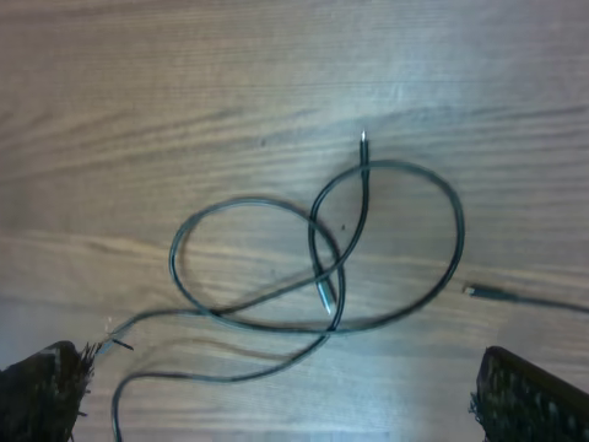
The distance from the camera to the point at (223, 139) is 13.6 in.
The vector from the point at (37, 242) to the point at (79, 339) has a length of 4.3 in.
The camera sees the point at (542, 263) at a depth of 12.2 in.
